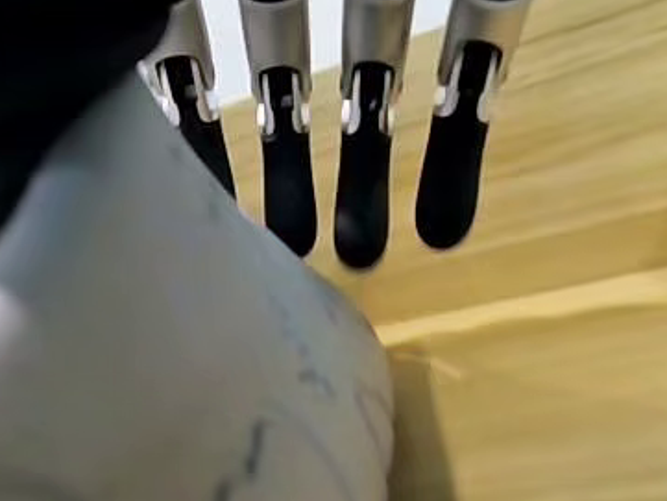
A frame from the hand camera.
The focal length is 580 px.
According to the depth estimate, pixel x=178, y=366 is 73 millimeters from the camera.
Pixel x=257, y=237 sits 90 millimeters from the camera.
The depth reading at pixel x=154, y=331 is 70 millimeters.
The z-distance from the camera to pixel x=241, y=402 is 79 millimeters.
